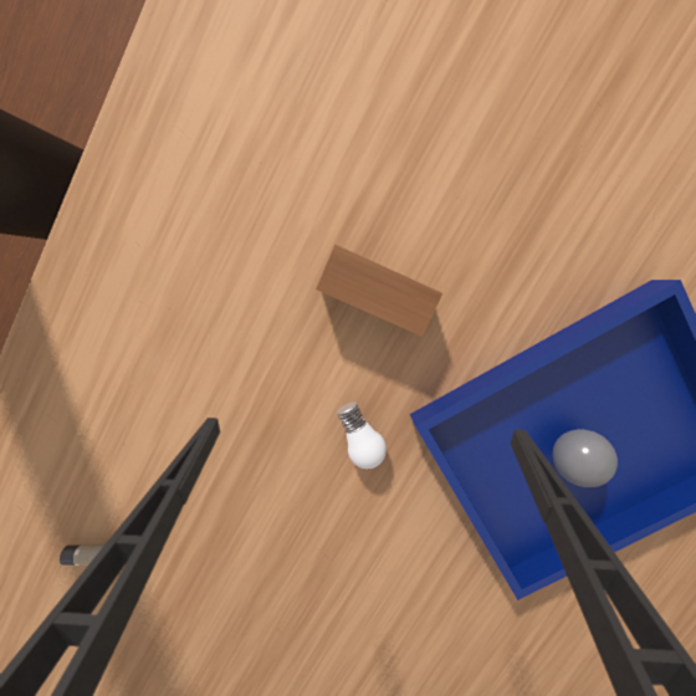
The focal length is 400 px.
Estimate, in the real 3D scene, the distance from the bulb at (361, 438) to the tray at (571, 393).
16.1 cm

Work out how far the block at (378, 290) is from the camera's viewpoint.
24.7 cm

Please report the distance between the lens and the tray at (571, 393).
29.5 cm

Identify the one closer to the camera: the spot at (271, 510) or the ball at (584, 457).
the ball at (584, 457)

